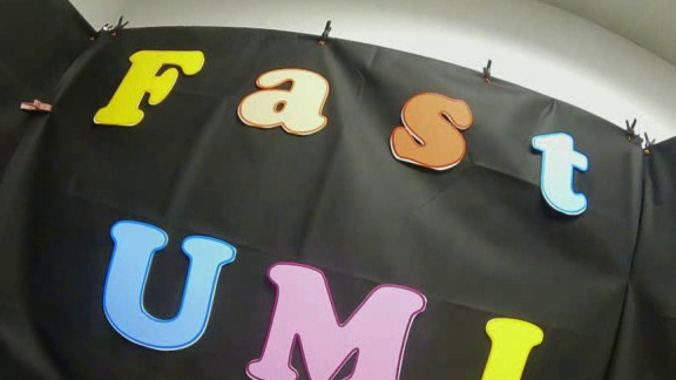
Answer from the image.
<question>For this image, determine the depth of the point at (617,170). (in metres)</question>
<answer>~0.894 metres</answer>
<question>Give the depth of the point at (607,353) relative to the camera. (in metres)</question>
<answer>~0.683 metres</answer>
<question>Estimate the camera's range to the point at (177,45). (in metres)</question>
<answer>~1.070 metres</answer>
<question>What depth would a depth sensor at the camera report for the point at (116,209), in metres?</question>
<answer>~0.848 metres</answer>
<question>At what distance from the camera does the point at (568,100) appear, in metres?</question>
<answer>~1.121 metres</answer>
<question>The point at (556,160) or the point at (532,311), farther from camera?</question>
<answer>The point at (556,160)</answer>
